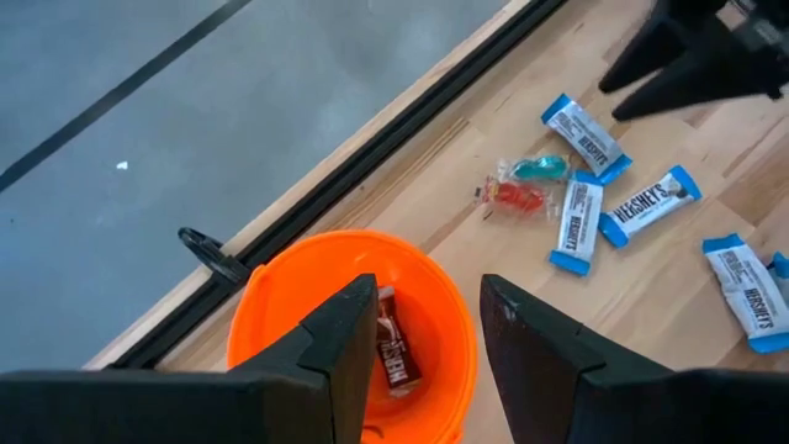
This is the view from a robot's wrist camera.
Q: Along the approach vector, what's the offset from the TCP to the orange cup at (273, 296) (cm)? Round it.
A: I'd say 14 centimetres.
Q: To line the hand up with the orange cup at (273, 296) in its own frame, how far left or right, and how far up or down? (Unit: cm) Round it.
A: Move 9 centimetres to the left and 8 centimetres down.
